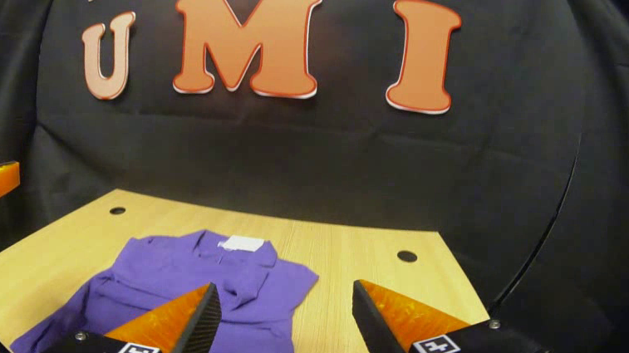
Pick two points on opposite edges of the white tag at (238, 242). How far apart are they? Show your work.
Actual size ≈ 10.1 cm
Opposite edges: (220, 241), (262, 244)
Size in pixels = √((262 - 220)² + (244 - 241)²) = 42 px
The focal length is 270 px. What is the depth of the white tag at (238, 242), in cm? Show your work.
Depth = focal length · actual size / size in pixels = 270 · 10.1 / 42 = 64.9 cm
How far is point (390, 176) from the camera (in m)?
0.635
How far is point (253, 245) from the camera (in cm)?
60.7
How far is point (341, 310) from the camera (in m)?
0.413
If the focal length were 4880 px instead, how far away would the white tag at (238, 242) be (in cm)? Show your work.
Depth = focal length · actual size / size in pixels = 4880 · 10.1 / 42 = 1173.5 cm
